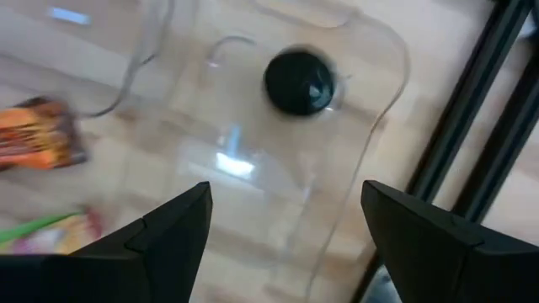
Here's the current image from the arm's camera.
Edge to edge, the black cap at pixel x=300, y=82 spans 5cm.
